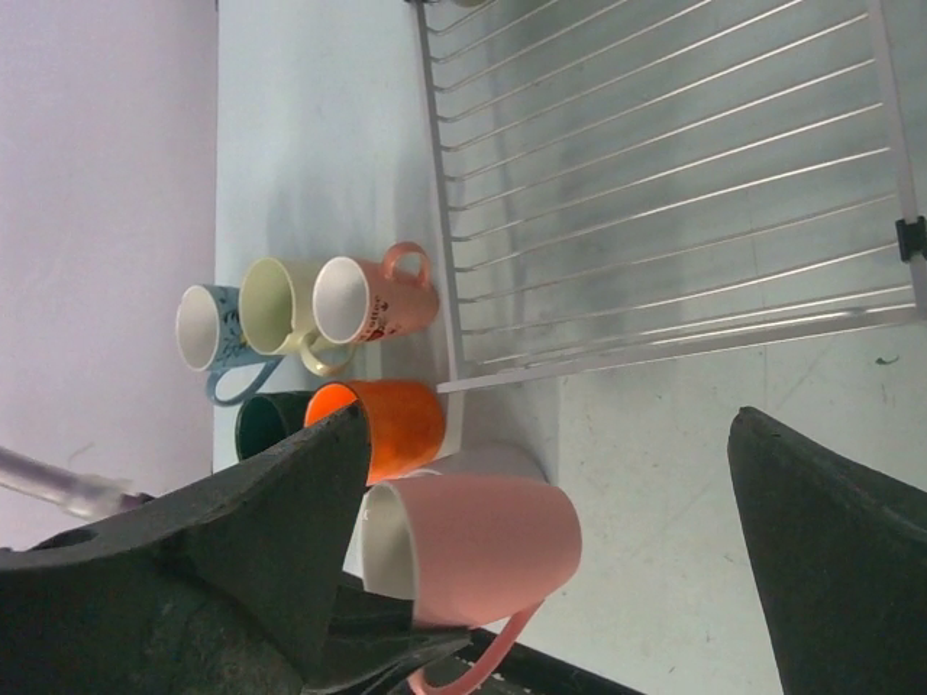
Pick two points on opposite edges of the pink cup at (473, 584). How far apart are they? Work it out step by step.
Physical size ≈ 10.5 cm
Edges: (364, 584), (562, 584)
Size in pixels = 562 − 364 = 198 px
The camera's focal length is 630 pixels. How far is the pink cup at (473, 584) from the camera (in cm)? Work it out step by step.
Depth = focal length × physical size / size in pixels = 630 × 10.5 / 198 = 33.4 cm
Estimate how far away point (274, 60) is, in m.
0.687
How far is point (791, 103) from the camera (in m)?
0.380
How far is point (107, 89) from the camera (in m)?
0.730
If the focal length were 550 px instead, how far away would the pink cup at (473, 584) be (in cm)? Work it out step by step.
Depth = focal length × physical size / size in pixels = 550 × 10.5 / 198 = 29.2 cm
